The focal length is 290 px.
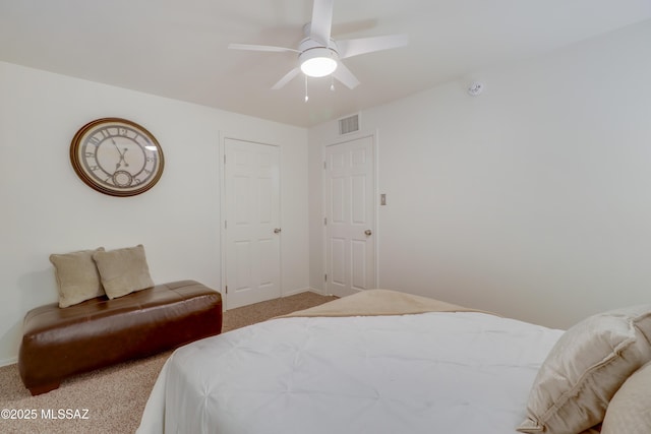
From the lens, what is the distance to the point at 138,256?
269 centimetres

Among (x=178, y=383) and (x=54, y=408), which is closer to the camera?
(x=178, y=383)

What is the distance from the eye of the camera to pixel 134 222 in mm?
2904

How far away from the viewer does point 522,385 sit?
3.25 feet

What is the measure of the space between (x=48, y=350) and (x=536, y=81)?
4014mm

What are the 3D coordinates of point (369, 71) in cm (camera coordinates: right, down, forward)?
(39, -128, 252)

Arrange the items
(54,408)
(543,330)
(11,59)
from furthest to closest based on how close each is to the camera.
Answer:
1. (11,59)
2. (54,408)
3. (543,330)

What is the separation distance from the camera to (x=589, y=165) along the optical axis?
207 centimetres

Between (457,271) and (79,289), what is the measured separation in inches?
130

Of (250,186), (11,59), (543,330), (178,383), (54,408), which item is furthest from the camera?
(250,186)

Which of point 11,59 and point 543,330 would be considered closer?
point 543,330

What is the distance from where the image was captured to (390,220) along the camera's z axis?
3334 millimetres

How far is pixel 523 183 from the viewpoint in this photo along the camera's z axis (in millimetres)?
2365

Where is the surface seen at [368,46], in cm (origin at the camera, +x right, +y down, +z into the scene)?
(26, -103, 174)

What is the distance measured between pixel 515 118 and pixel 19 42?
149 inches

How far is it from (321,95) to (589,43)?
7.07 ft

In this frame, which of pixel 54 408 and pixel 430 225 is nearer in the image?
pixel 54 408

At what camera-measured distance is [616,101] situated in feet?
6.45

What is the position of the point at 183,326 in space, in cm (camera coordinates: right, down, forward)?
(-120, 93, 242)

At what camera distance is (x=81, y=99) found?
8.60 feet

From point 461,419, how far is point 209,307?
2266 millimetres

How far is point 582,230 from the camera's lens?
6.93 feet

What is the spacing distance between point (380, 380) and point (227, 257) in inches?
113
